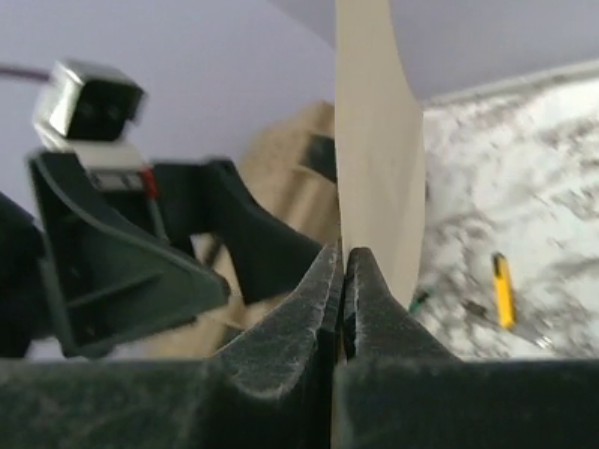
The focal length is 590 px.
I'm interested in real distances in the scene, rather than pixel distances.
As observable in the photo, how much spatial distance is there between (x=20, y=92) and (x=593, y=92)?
0.75m

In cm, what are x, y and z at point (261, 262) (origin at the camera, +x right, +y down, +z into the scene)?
(-2.2, 2.2, 36.5)

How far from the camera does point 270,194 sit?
29.69 inches

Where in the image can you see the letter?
[379, 117]

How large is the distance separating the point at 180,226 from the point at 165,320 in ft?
0.33

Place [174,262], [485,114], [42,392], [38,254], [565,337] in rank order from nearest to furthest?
[42,392] → [174,262] → [38,254] → [565,337] → [485,114]

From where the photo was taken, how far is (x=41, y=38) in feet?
2.76

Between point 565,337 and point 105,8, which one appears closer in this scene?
point 565,337

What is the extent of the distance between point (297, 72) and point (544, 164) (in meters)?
0.48

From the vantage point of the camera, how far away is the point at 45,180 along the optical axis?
0.29 m

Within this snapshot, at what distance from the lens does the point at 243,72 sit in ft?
3.15

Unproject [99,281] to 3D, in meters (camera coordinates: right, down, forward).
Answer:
(-0.092, 0.026, 0.289)

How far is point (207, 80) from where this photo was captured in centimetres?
93.6

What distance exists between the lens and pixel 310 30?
1.00 m

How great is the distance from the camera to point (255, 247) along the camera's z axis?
36.8cm

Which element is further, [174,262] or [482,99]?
[482,99]

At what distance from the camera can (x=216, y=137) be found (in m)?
0.95

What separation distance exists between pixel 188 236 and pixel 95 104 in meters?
0.09
